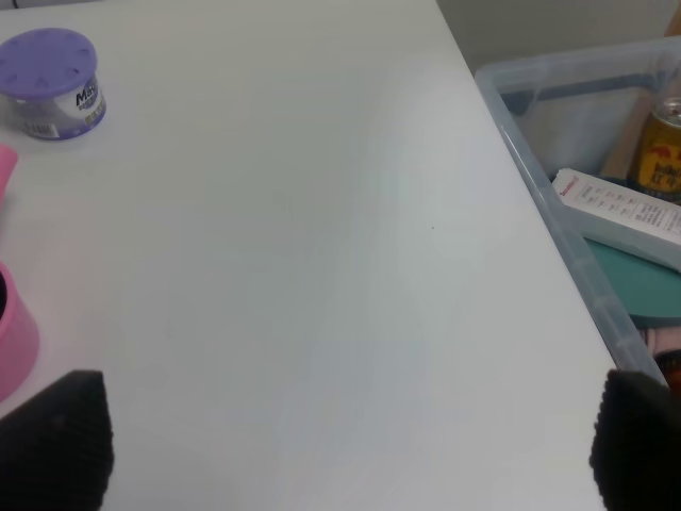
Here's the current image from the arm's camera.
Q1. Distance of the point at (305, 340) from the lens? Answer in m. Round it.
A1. Around 0.40 m.

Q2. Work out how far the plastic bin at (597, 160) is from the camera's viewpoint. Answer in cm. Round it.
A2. Around 70 cm.

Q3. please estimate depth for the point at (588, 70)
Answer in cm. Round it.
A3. Around 60 cm.

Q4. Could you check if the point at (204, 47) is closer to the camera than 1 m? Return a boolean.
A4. True

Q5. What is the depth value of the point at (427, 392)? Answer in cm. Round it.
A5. Around 38 cm.

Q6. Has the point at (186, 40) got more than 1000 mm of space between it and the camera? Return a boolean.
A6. False

